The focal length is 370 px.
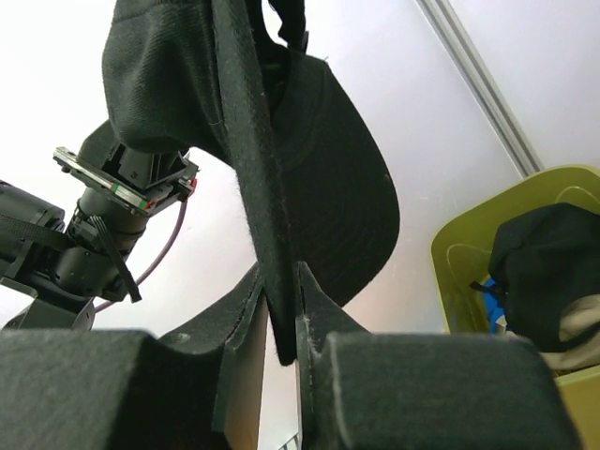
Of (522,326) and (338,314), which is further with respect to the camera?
(522,326)

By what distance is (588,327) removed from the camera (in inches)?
17.63

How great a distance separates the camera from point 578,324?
1.470ft

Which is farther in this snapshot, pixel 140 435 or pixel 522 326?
pixel 522 326

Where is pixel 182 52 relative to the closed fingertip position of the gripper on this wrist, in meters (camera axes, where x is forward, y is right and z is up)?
(0.002, -0.042, 0.091)

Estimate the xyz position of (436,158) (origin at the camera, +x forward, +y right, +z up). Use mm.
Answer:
(717, 274, 126)

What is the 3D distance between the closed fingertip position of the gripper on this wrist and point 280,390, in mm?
679

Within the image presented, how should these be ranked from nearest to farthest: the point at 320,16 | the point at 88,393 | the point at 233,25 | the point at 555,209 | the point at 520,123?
the point at 88,393
the point at 233,25
the point at 555,209
the point at 320,16
the point at 520,123

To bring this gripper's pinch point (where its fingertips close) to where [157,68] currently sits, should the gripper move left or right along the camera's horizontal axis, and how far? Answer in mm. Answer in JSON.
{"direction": "left", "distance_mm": 55}

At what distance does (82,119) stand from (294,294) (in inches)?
23.31

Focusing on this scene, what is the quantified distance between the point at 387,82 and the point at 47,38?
55.1 cm

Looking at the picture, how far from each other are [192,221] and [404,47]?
1.622ft

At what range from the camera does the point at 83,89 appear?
0.556m

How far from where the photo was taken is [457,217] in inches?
26.41

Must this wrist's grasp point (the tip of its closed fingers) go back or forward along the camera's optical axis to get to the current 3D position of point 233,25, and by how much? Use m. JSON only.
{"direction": "back", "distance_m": 0.031}

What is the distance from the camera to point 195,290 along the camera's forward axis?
0.660 metres

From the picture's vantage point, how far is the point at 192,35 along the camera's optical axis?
0.146 metres

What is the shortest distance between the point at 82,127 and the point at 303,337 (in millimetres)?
617

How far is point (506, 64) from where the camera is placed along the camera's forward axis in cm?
63.7

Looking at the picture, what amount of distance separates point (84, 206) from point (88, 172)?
0.046 meters

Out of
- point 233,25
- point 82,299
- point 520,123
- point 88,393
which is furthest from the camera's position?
point 520,123

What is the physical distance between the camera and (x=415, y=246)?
0.745m

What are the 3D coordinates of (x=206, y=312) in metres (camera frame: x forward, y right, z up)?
(0.093, -0.023, -0.023)

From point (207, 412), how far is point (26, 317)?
0.325 m

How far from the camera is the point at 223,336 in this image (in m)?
0.075

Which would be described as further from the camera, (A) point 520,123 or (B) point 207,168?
(A) point 520,123

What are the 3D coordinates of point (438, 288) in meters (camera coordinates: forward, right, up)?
(0.569, 0.221, -0.103)
